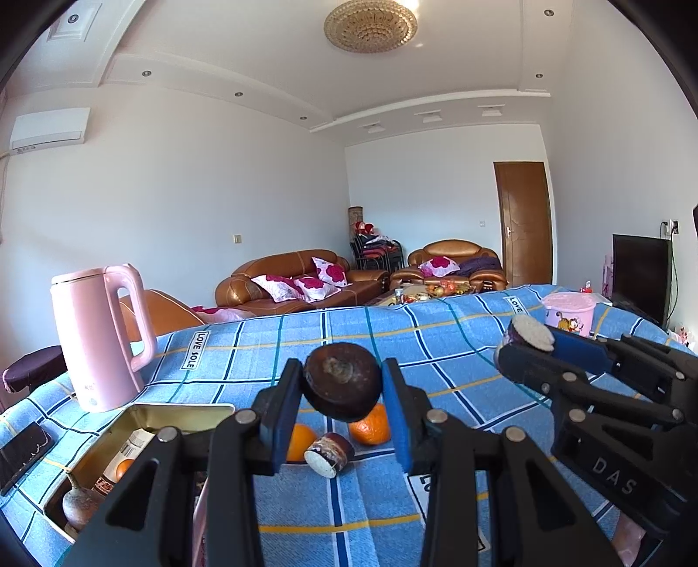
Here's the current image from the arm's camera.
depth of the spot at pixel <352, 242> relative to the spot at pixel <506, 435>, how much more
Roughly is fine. approx. 14 feet
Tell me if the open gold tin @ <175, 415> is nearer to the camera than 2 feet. yes
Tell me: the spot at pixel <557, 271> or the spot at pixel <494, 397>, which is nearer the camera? the spot at pixel <494, 397>
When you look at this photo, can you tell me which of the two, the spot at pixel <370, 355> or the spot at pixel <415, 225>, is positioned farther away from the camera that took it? the spot at pixel <415, 225>
